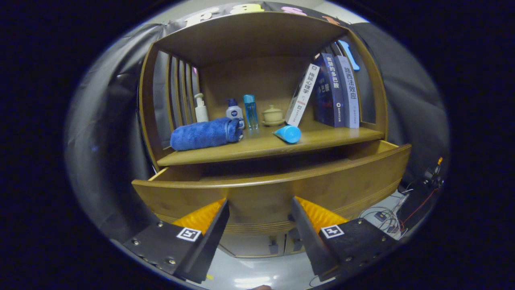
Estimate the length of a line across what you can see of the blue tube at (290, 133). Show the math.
Real size: about 3.9 cm
Edges: (281, 127), (299, 140)
Size in pixels = sqrt((299 - 281)^2 + (140 - 127)^2) = 22 px
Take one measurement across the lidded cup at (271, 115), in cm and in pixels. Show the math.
Real size: about 7.0 cm
Edges: (263, 115), (283, 116)
Size in pixels = sqrt((283 - 263)^2 + (116 - 115)^2) = 20 px
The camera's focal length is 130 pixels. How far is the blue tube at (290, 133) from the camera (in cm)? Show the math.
Depth = focal length * real size / size in pixels = 130 * 3.9 / 22 = 23.0 cm
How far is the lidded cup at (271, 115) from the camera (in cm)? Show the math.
Depth = focal length * real size / size in pixels = 130 * 7.0 / 20 = 45.5 cm
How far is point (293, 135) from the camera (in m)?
0.220
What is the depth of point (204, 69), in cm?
45.1
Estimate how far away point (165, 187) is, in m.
0.139
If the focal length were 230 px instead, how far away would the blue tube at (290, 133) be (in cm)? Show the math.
Depth = focal length * real size / size in pixels = 230 * 3.9 / 22 = 40.8 cm
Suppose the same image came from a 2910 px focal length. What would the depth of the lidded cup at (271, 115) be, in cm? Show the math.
Depth = focal length * real size / size in pixels = 2910 * 7.0 / 20 = 1018.5 cm
